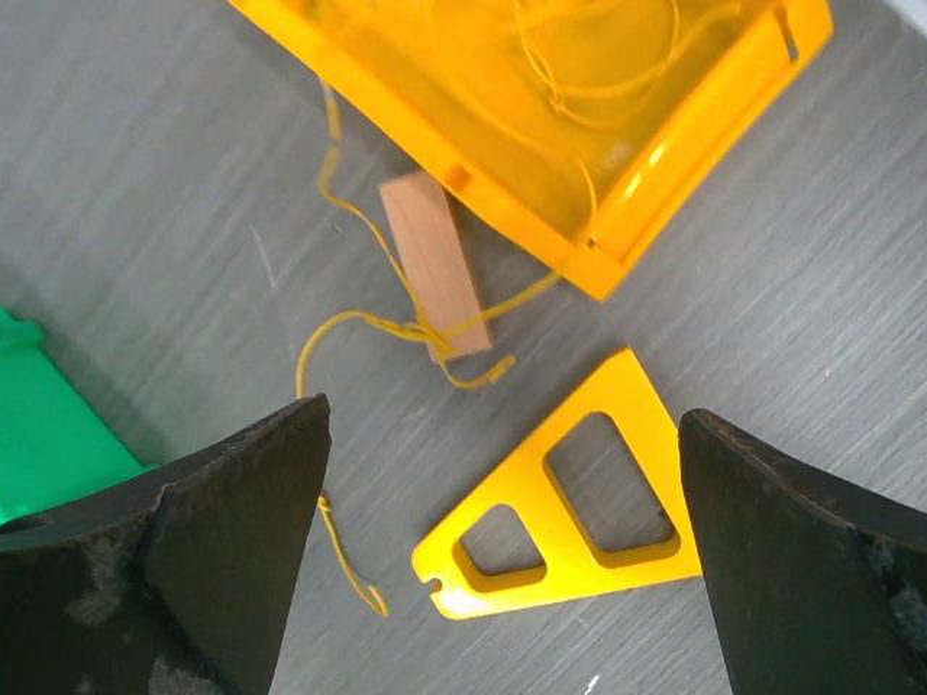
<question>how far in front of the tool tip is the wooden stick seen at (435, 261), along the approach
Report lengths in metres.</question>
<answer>0.106</answer>
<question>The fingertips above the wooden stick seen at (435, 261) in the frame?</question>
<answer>no</answer>
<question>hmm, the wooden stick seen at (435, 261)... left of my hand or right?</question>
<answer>left</answer>
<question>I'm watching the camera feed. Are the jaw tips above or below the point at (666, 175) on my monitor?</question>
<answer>below</answer>
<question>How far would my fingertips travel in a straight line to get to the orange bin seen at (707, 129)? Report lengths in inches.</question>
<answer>4.9</answer>
